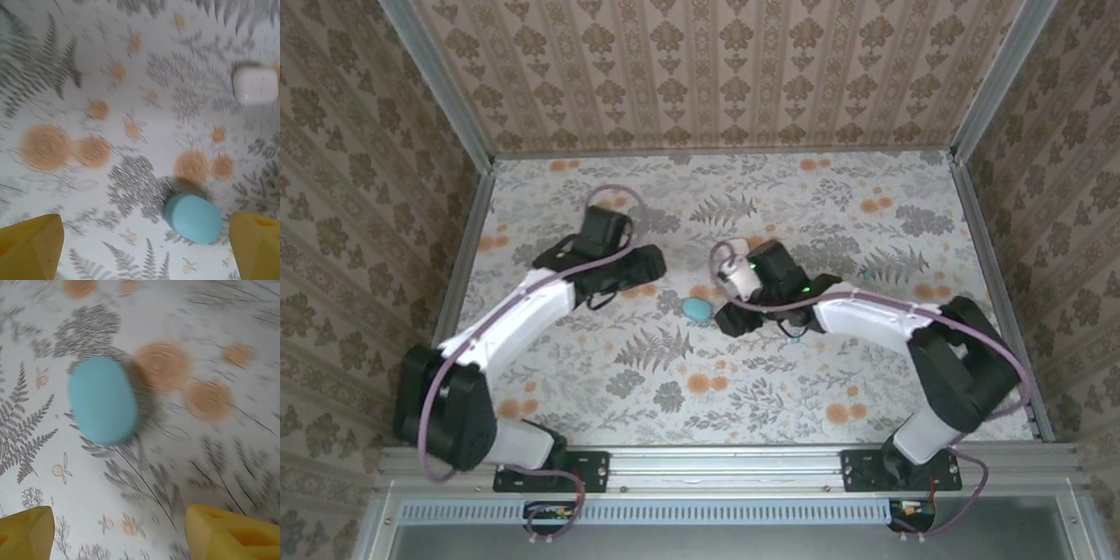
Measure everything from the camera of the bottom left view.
Input: how wide would u say the case @ (103, 400) is
Answer in centimetres.
Output: About 4.1 cm
Input: Determine the length of the case @ (103, 400). Answer in centimetres.
Output: About 5.9 cm
